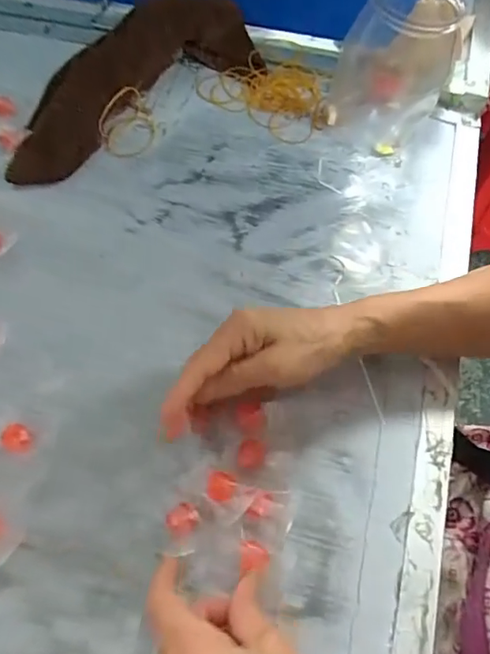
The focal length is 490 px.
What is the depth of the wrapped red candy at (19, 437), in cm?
36.2
